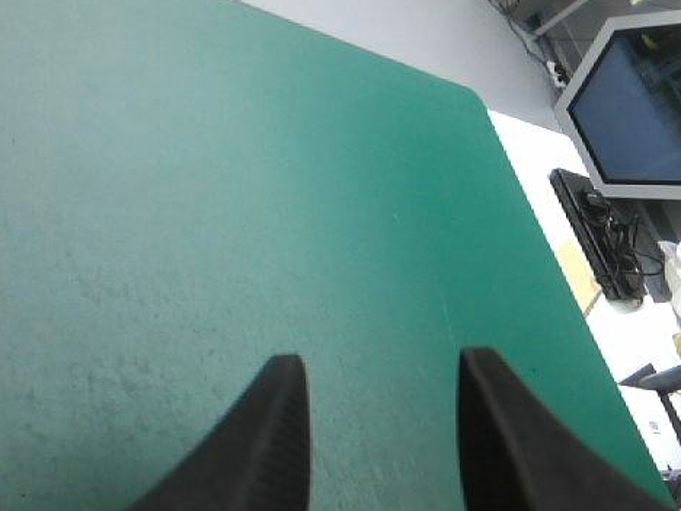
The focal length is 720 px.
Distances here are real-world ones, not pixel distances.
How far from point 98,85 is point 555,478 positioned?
45.0 centimetres

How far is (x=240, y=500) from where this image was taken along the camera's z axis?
0.078m

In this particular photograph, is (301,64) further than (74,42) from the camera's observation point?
Yes

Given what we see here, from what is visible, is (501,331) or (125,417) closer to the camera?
(125,417)

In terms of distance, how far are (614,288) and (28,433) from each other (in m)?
1.436

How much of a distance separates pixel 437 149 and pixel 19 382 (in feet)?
1.779

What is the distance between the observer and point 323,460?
0.466m

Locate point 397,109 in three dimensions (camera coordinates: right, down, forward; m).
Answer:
(0.062, -0.158, 0.768)

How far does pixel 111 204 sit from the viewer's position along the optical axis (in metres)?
0.434

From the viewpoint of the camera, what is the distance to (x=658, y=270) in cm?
172.2

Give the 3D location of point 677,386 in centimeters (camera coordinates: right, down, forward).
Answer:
(52.5, 20.4, 111.9)

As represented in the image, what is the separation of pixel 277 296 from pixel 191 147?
0.120 metres

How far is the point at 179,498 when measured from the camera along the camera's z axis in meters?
0.079

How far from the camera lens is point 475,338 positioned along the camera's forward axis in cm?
66.7

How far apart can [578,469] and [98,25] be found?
1.610ft

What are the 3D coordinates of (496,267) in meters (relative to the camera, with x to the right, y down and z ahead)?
(0.168, 0.013, 0.766)

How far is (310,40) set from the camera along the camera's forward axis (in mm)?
698

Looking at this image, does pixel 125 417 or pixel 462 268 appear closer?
pixel 125 417

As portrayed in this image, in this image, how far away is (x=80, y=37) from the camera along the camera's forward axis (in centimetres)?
47.9

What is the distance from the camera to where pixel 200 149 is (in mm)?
511

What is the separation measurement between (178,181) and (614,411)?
589 mm
